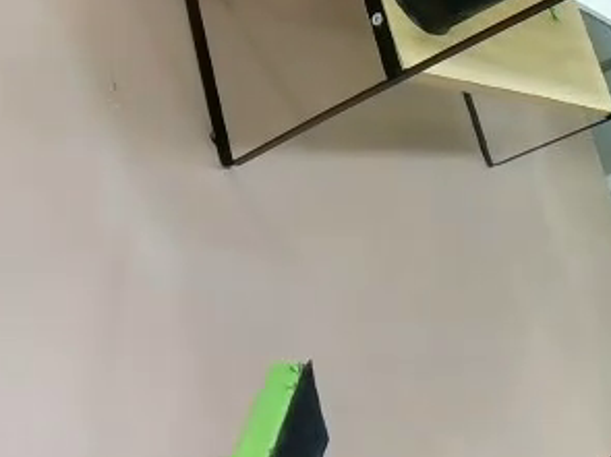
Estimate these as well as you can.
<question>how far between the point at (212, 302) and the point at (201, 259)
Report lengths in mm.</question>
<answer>32 millimetres</answer>
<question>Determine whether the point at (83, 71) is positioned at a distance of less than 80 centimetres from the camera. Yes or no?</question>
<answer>Yes</answer>
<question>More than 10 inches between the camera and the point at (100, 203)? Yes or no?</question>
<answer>Yes</answer>
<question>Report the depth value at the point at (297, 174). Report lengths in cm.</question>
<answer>64.2 centimetres</answer>
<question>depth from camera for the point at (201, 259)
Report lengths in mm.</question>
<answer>523 millimetres</answer>
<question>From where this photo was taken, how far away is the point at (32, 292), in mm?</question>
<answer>411 millimetres</answer>
